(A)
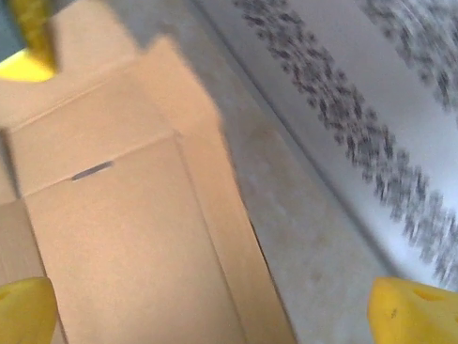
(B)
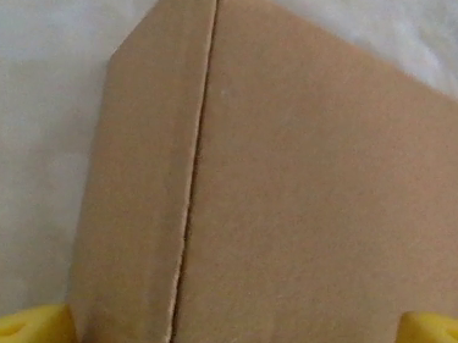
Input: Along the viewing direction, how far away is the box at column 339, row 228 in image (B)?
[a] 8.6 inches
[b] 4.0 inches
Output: [b] 4.0 inches
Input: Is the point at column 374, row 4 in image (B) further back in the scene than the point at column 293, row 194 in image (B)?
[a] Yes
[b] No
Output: [a] Yes
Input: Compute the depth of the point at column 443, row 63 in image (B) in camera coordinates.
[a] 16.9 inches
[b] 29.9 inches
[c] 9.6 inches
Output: [c] 9.6 inches
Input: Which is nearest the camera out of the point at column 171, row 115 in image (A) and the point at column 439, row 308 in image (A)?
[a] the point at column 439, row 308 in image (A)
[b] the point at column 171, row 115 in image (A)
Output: [a] the point at column 439, row 308 in image (A)
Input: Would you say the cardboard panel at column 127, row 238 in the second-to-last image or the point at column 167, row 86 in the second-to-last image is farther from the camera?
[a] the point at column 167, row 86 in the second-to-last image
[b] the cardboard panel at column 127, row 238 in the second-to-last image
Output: [b] the cardboard panel at column 127, row 238 in the second-to-last image
